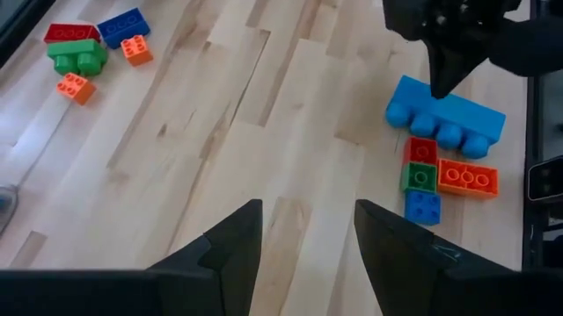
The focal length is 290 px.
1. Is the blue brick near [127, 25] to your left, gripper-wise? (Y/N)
Y
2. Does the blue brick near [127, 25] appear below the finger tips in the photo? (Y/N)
N.
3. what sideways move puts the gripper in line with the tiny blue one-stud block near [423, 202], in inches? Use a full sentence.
The left-right offset of the tiny blue one-stud block near [423, 202] with respect to the end effector is 5.5 inches to the right.
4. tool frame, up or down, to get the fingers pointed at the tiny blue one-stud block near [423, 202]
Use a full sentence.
For pointing at the tiny blue one-stud block near [423, 202], the required vertical shift in the tool frame is down.
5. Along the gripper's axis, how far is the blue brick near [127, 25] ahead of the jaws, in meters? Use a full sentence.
To be level with the blue brick near [127, 25], the gripper must still advance 0.357 meters.
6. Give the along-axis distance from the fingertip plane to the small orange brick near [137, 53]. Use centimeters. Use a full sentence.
Projected onto the approach axis, the distance from the fingertips to the small orange brick near [137, 53] comes to 32.4 centimeters.
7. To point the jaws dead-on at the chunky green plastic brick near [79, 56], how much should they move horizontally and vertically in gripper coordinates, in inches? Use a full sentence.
The sideways and vertical offset from the gripper's axis to the chunky green plastic brick near [79, 56] is 11.4 inches to the left and 2.3 inches up.
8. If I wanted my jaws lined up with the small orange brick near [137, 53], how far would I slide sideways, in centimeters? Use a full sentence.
The lateral move that lines the hand up with the small orange brick near [137, 53] is 21.6 centimeters to the left.
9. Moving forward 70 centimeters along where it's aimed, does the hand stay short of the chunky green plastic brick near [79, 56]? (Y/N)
N
